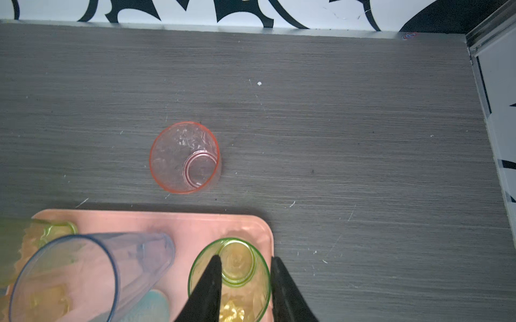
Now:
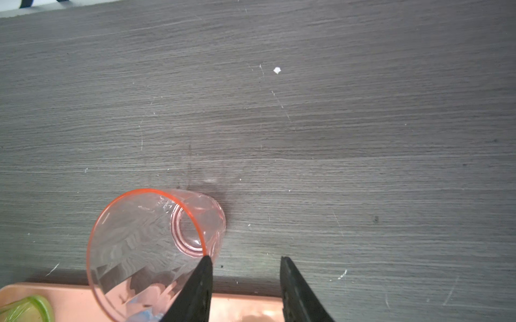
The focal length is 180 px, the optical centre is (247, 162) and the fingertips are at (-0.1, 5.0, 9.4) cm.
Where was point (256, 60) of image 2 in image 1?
[247, 76]
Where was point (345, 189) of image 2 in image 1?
[295, 153]
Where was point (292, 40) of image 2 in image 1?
[269, 68]
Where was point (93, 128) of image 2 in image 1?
[131, 105]
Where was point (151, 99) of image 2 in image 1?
[176, 91]
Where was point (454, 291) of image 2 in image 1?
[353, 213]
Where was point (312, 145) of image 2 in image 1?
[277, 127]
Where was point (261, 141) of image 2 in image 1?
[247, 122]
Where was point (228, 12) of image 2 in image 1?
[232, 47]
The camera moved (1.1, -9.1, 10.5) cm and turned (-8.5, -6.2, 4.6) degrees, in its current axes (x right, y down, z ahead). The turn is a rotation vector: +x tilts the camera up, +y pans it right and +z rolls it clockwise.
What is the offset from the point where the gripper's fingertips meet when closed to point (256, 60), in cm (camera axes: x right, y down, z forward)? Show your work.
Match in image 1: (247, 76)
Lens distortion: small, but non-square pixels can throw off triangulation
Depth by eye: about 20.8 cm
Right of the camera: about 1.1 cm
Down from the camera: about -11.1 cm
From the fingertips = (right, down, depth) - fingertips = (1.1, -11.1, 20.8) - (-0.1, 5.0, 9.4) = (1.2, -16.1, 11.4) cm
Would closing now pinch that exact spot? no
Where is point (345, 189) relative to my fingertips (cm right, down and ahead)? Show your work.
Match in image 1: (295, 153)
Lens distortion: small
With the camera's turn undone = (295, 153) rotated by (8.5, 6.2, -4.6) degrees = (316, 120)
Parallax in y = 120 - 189 = -69 px
Pixels from centre = 120 - 162 = -42 px
Depth = (focal length * move down - pixels from centre * move ahead) / parallax = (180 * (-9.1) - (-42) * 10.5) / (-69) = (-1638 - (-441)) / (-69) = -1197 / (-69) = 17.3 cm
Right of the camera: about 9.4 cm
Down from the camera: about 2.4 cm
From the fingertips = (right, down, depth) - fingertips = (9.4, 2.4, 17.3) - (-0.1, 5.0, 9.4) = (9.5, -2.6, 7.9) cm
Would closing now pinch that exact spot? no
